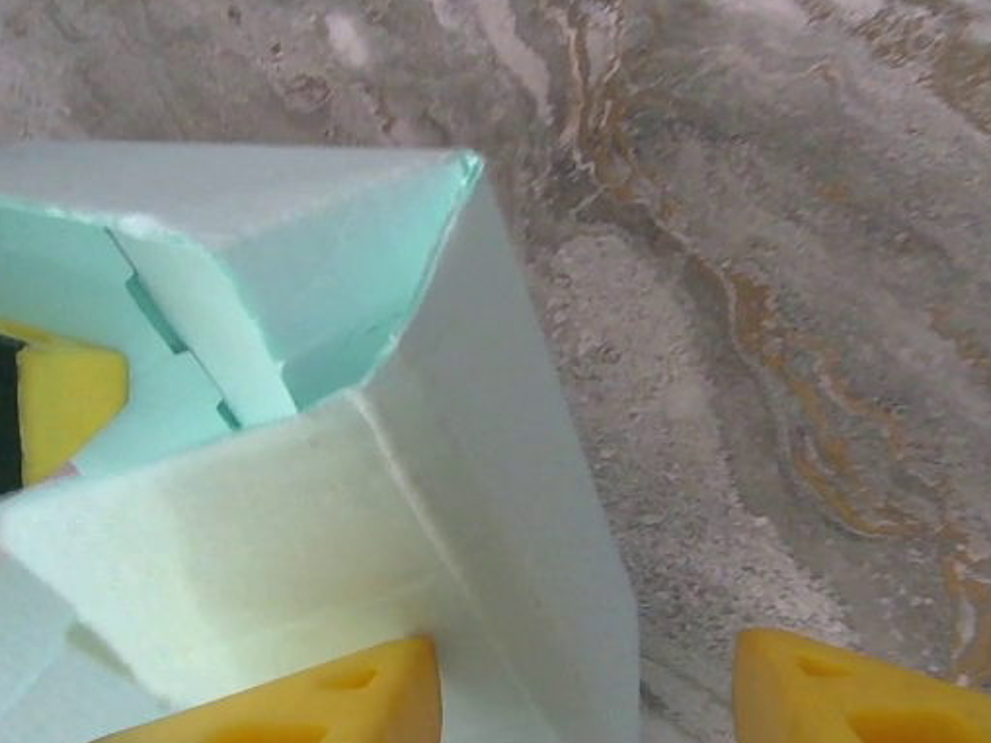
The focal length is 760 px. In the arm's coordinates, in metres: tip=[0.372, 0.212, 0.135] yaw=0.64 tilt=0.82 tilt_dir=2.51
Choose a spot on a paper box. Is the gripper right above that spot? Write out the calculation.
Paper box: pixel (338, 469)
Going straight down, the gripper lands at: (717, 655)
Offset right in the picture ≈ -0.018 m
Offset up in the picture ≈ 0.021 m
Picture right, in the arm's axes = (cos(yaw), sin(yaw)) = (cos(0.64), sin(0.64)) = (0.802, 0.597)
Picture up, in the arm's axes = (-sin(yaw), cos(yaw)) = (-0.597, 0.802)
Move = offset right × picture right + offset up × picture up = -0.018 × (0.802, 0.597) + 0.021 × (-0.597, 0.802) = (-0.027, 0.006) m
Target = tip + move = (0.372, 0.212) + (-0.027, 0.006) = (0.345, 0.218) m
Distance to move = √((-0.027)² + 0.006²) = 0.028 m
Lined up (within 0.02 m)? 0.028 ≥ 0.02, so no
